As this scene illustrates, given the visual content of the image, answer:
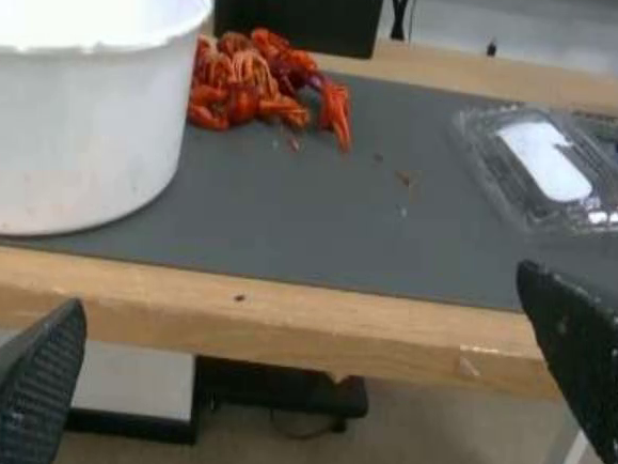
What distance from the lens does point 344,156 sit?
458 mm

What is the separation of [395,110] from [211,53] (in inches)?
8.06

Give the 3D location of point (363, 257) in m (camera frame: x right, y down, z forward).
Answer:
(0.034, 0.012, 0.341)

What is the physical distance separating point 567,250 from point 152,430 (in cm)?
98.9

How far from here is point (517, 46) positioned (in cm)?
316.0

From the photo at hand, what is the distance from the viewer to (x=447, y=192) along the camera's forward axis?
437mm

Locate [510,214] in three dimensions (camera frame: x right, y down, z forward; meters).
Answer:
(0.151, -0.010, 0.410)

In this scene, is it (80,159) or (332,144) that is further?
(332,144)

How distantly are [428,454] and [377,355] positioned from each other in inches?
44.04

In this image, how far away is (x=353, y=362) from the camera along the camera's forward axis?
0.287 m

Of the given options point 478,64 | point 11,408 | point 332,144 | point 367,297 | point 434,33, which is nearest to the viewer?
point 11,408

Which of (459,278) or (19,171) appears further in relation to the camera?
(459,278)

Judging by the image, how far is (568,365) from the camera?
0.107m

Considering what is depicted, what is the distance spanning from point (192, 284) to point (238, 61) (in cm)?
27.6

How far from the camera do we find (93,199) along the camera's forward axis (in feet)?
0.961

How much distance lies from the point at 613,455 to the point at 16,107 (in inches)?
10.20

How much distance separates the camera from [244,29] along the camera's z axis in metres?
0.708

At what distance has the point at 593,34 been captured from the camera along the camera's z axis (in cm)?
321.1

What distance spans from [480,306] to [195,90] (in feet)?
0.878

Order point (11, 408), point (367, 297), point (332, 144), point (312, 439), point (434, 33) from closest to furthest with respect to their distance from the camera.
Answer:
point (11, 408) → point (367, 297) → point (332, 144) → point (312, 439) → point (434, 33)

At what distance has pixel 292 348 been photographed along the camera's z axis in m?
0.281

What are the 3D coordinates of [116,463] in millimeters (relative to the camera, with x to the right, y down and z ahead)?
(-424, 384, 1104)

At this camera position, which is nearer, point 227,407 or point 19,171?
point 19,171
